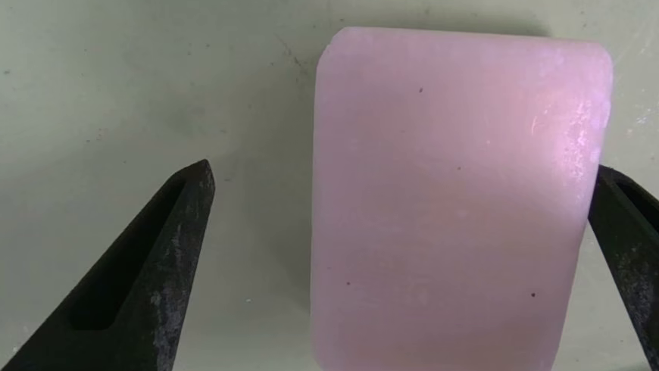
(1) Checking: how far is the point at (545, 47) from my camera right now? Give it in m.
Solution: about 0.084 meters
(2) the point at (51, 274) or the point at (348, 16) nearer to camera
Solution: the point at (348, 16)
(3) Distance of the point at (281, 76) from the lens? Give it in m.
Solution: about 0.119 meters
(4) Now find how far the point at (281, 76) is from the point at (623, 322). Give it in m.
Solution: about 0.109 meters
(5) Could you work out the distance between the point at (118, 262) and the point at (521, 92)? Give it in m.
Solution: about 0.078 meters
(6) Say the depth of the point at (521, 92). Give it in m.
Solution: about 0.085 meters
(7) Measure how far the point at (51, 274) and the point at (348, 16) are from each other. Give it in m.
Solution: about 0.117 meters
(8) Depth to the point at (118, 262), please. Give it in m.
Solution: about 0.089 meters
